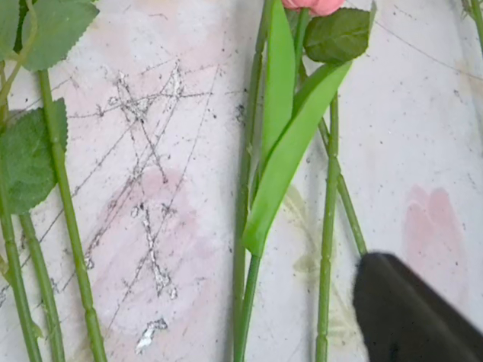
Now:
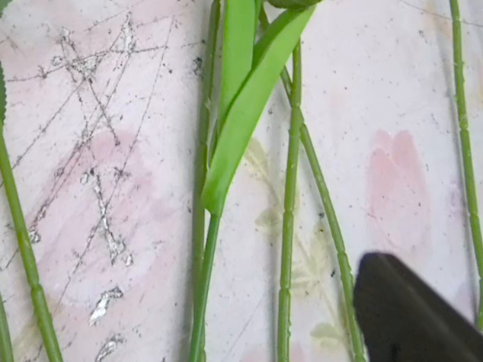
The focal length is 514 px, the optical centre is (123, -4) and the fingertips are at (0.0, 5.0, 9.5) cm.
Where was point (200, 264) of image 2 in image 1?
[240, 303]
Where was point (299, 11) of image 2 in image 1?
[336, 65]
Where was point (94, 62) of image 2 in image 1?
[145, 103]
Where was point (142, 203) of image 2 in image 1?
[186, 239]
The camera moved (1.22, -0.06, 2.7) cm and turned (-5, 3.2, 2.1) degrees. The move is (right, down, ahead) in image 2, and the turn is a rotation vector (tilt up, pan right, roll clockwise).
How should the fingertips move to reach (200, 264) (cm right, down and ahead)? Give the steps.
Same point in image 1: (240, 303)
Lens distortion: small, but non-square pixels can throw off triangulation
Estimated depth ≈ 24.1 cm
Right of the camera ≈ 3.6 cm
Down from the camera ≈ 11.8 cm
From the fingertips = (right, down, depth) - fingertips = (3.6, 11.8, 24.1) - (0.0, 5.0, 9.5) = (3.6, 6.8, 14.6) cm
Between the fingers? no
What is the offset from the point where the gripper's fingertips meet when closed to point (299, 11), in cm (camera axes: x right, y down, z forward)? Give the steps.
Same point in image 1: (336, 65)
Lens distortion: small
With the camera's turn undone = (336, 65) rotated by (5, -3.2, -2.1) degrees = (303, 12)
Parallax in x = 303 - 299 = 4 px, too small to triangulate
Estimated depth ≈ 26.5 cm
Right of the camera = (x - centre x) * depth / focal length = (299 - 123) * 26.5 / 514 = 9.1 cm
Down from the camera = (y - centre y) * depth / focal length = (11 - (-4)) * 26.5 / 514 = 0.8 cm
From the fingertips = (right, down, depth) - fingertips = (9.1, 0.8, 26.5) - (0.0, 5.0, 9.5) = (9.1, -4.2, 17.0) cm
Between the fingers? no
